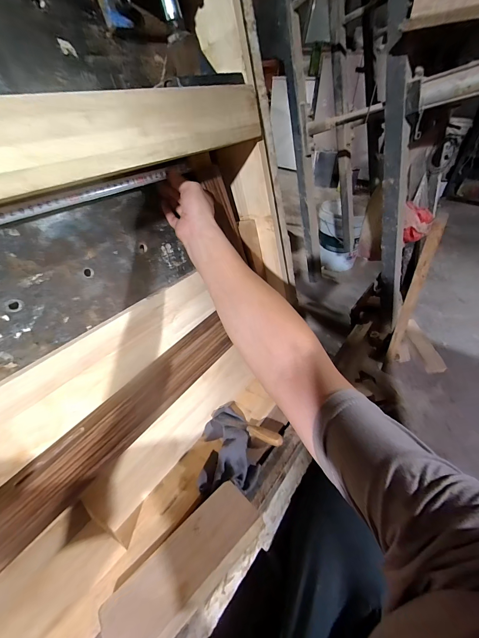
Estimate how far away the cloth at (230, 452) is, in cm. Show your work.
Opposite edges: (232, 402), (204, 497)
Physical size ≈ 21.7 cm
Size in the image = √((232 − 204)² + (497 − 402)²) = 99 px
Focal length ≈ 270 px
Depth = focal length × physical size / size in the image = 270 × 21.7 / 99 = 59.2 cm
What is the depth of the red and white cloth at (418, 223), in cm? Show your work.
Opposite edges: (411, 202), (411, 243)
Physical size ≈ 12.3 cm
Size in the image = 243 − 202 = 41 px
Depth = focal length × physical size / size in the image = 270 × 12.3 / 41 = 81.0 cm
